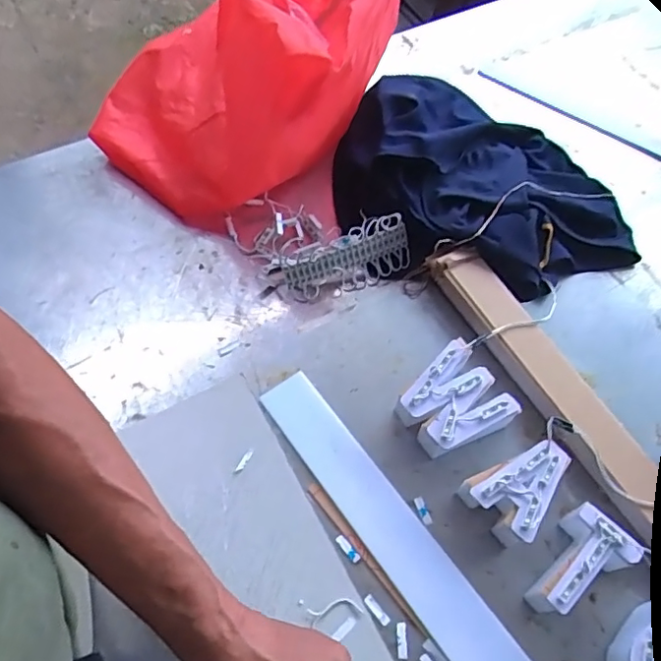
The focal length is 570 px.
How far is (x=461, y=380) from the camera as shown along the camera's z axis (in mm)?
503

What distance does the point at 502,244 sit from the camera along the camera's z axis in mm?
578

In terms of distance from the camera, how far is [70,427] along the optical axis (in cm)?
32.7

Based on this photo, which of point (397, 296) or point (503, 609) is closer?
point (503, 609)

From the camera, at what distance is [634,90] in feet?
2.59

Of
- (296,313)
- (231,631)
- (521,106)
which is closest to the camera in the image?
(231,631)

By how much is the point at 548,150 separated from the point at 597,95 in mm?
166

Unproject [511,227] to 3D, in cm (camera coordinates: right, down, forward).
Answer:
(18.8, -10.7, 59.1)

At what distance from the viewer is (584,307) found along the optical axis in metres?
0.61

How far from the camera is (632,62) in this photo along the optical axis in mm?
813

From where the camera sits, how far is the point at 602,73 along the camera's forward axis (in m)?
0.81

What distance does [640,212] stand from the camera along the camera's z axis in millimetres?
670

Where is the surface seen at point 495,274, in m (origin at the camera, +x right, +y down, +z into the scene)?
(0.166, -0.056, 0.573)

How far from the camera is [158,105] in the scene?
0.65 m

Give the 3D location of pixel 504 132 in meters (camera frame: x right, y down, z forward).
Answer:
(0.207, -0.236, 0.677)

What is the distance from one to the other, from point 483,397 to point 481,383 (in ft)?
0.04

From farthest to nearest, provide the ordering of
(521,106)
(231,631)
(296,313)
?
(521,106), (296,313), (231,631)

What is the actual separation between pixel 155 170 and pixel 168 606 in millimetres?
463

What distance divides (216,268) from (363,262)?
0.522 feet

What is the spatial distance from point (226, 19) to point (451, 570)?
1.676ft

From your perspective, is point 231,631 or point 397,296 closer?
point 231,631

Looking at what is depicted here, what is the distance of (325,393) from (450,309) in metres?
0.16
